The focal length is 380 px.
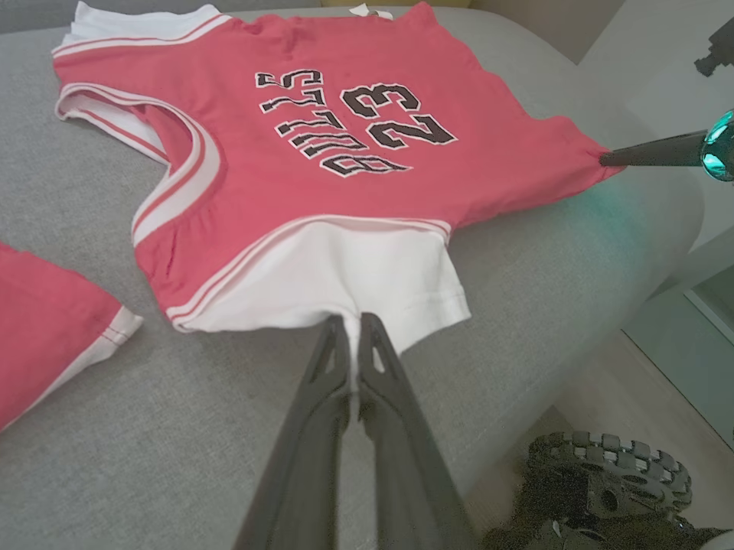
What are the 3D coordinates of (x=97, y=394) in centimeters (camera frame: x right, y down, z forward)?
(-13.0, 5.8, 17.0)

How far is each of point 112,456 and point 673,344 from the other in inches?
40.19

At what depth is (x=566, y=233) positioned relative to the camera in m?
0.359

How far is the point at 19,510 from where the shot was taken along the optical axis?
0.141 metres

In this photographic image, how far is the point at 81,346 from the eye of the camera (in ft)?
0.528

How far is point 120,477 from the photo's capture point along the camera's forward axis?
0.159m

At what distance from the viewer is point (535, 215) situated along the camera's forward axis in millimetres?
351

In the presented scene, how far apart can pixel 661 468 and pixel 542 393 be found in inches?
12.18

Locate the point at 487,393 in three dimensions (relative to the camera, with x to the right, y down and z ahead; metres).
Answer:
(0.083, 0.083, 0.258)

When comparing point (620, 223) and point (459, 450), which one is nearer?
point (459, 450)

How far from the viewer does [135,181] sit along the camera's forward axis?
0.233 m

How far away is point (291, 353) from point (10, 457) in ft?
0.443

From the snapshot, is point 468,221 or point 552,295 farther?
point 552,295

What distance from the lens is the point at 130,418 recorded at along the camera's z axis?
0.171m

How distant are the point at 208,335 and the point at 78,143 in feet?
0.527

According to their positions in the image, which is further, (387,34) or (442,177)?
(387,34)

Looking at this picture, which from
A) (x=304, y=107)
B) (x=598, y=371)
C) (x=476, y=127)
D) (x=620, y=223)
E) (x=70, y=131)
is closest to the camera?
(x=70, y=131)

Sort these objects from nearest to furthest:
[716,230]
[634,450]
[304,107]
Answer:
[304,107] < [634,450] < [716,230]

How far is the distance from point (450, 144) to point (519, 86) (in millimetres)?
218

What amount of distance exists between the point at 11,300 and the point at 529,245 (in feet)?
1.145

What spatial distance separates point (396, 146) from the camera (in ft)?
1.028

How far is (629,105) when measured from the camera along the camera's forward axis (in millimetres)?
872

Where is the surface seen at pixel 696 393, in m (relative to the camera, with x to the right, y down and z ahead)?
(0.712, 0.257, 0.796)
